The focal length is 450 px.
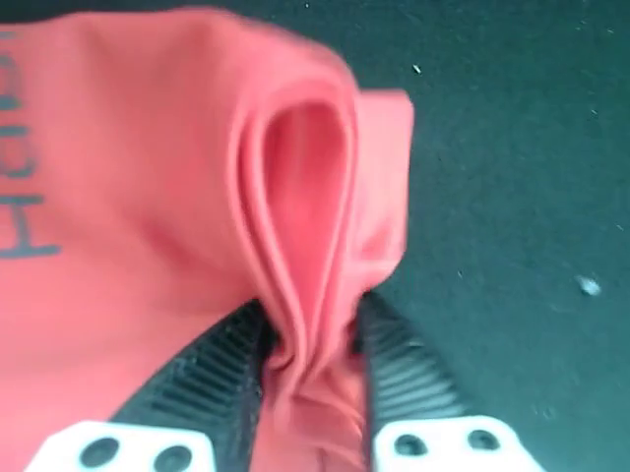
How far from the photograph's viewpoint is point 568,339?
0.193 meters

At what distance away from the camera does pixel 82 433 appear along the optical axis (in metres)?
0.076

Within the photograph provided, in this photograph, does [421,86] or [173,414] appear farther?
[421,86]

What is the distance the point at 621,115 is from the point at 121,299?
0.221 m

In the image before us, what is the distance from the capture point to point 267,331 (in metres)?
0.116

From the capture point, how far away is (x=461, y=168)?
0.595 feet

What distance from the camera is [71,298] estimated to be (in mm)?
135

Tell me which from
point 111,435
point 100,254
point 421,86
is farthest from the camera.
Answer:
point 421,86

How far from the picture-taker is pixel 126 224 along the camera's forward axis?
137 millimetres

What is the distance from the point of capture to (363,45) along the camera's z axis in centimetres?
17.1

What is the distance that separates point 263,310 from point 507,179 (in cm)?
12.4

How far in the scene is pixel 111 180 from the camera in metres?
0.135

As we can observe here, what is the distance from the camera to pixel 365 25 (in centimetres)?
17.2

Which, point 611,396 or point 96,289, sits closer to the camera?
point 96,289

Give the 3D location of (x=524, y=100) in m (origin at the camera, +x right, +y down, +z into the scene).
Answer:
(0.090, -0.054, 0.189)

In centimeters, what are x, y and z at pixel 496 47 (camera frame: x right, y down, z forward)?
(7.7, -7.5, 18.6)

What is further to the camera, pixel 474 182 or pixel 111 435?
pixel 474 182

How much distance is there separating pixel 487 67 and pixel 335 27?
0.217ft

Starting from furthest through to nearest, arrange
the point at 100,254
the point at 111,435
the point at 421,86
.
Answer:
the point at 421,86 → the point at 100,254 → the point at 111,435

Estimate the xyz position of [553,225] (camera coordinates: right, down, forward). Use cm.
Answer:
(10.4, -0.2, 19.2)

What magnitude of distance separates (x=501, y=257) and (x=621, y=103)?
3.67 inches

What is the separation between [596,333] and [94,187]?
20.8 centimetres

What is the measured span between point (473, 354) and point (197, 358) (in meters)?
0.125
